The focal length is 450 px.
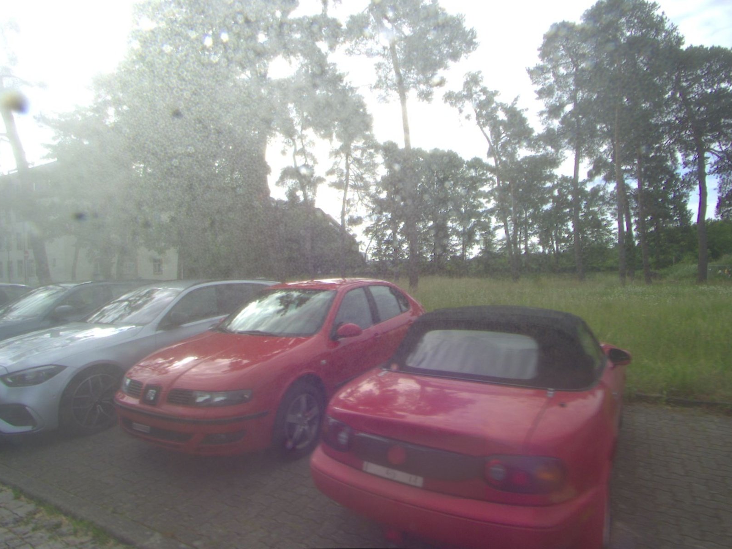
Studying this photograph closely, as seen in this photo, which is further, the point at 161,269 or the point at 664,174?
the point at 161,269

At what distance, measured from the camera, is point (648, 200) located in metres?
45.6

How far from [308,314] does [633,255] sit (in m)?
45.7

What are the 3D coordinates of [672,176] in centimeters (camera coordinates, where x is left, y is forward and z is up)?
(-2735, 4085, 836)

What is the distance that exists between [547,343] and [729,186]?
46.5 meters

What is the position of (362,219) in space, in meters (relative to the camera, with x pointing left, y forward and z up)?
(0.55, 59.41, 6.98)

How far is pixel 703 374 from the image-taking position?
523 cm

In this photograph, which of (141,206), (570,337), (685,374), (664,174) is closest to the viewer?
(570,337)

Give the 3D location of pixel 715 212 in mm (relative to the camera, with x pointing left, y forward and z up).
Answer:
(-29066, 38106, 5005)

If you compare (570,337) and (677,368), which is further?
(677,368)

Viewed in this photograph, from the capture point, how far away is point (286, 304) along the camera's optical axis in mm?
5774

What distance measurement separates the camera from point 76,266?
148 feet

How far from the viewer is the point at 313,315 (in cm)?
570

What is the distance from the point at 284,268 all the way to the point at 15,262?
62.3 m

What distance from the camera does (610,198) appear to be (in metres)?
48.7

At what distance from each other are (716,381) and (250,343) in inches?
197

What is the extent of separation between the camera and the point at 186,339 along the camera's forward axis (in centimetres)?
443

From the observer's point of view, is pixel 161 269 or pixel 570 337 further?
pixel 161 269

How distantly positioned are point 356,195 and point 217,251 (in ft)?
103

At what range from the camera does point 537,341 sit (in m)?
2.82

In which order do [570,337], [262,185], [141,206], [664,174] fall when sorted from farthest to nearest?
[664,174] → [262,185] → [141,206] → [570,337]

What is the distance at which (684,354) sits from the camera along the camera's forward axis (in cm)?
628

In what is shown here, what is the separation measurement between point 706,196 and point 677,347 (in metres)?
38.8
